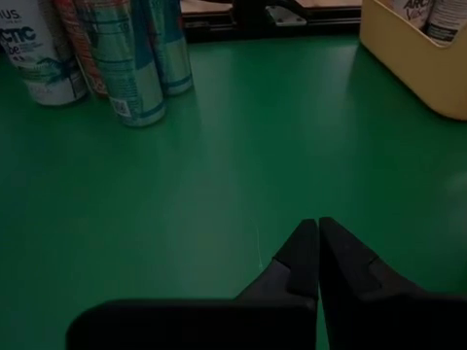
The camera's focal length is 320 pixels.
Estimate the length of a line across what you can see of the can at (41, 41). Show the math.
Physical span ≈ 5.8 cm
Opposite edges: (10, 59), (62, 31)
Span in the image = √((62 − 10)² + (59 − 31)²) = 59 px
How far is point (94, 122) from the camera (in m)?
0.34
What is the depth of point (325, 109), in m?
0.37
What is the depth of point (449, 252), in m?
0.25
